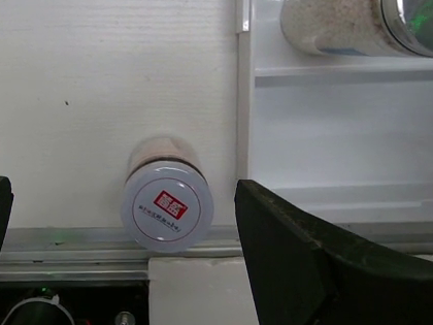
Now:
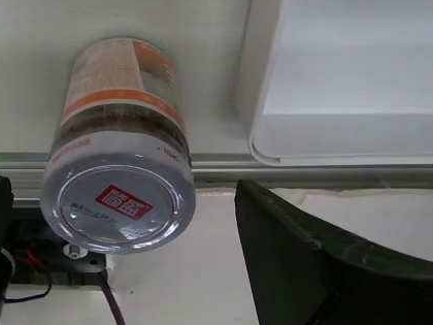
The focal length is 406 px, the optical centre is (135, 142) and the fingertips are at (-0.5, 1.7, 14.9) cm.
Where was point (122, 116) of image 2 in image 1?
[166, 157]
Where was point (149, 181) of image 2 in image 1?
[184, 187]
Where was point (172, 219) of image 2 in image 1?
[199, 219]
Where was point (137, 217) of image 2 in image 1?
[178, 216]
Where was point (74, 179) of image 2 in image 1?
[141, 187]
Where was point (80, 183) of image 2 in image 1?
[145, 190]
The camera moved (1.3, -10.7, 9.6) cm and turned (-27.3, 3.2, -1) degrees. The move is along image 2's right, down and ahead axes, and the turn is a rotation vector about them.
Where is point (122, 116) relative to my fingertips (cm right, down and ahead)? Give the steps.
Match in image 1: (166, 157)
Lens distortion: small
Without the rotation = (166, 157) rotated by (27.3, -3.2, 1) degrees = (146, -48)
Disparity in y = -48 - 116 = -164 px
Pixels from centre = -48 - 142 = -190 px
Depth = (focal length * move down - pixels from centre * move ahead) / disparity = (406 * (-10.7) - (-190) * 9.6) / (-164) = (-4344.2 - (-1824)) / (-164) = -2520.2 / (-164) = 15.4 cm
Right of the camera = (x - centre x) * depth / focal length = (122 - 135) * 15.4 / 406 = -0.5 cm
Down from the camera = (y - centre y) * depth / focal length = (116 - 142) * 15.4 / 406 = -1.0 cm
From the fingertips = (right, down, depth) - fingertips = (-0.5, -1.0, 15.4) - (-0.5, 1.7, 14.9) = (0.0, -2.7, 0.5) cm
Is that point where the fingertips would close? no
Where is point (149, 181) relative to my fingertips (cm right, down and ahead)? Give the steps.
Match in image 1: (184, 187)
Lens distortion: small
Without the rotation = (184, 187) rotated by (27.3, -3.2, 1) degrees = (164, -13)
Disparity in y = -13 - 181 = -194 px
Pixels from centre = -13 - 142 = -155 px
Depth = (focal length * move down - pixels from centre * move ahead) / disparity = (406 * (-10.7) - (-155) * 9.6) / (-194) = (-4344.2 - (-1488)) / (-194) = -2856.2 / (-194) = 14.7 cm
Right of the camera = (x - centre x) * depth / focal length = (149 - 135) * 14.7 / 406 = 0.5 cm
Down from the camera = (y - centre y) * depth / focal length = (181 - 142) * 14.7 / 406 = 1.4 cm
From the fingertips = (right, down, depth) - fingertips = (0.5, 1.4, 14.7) - (-0.5, 1.7, 14.9) = (1.0, -0.3, -0.2) cm
Is that point where the fingertips would close? yes
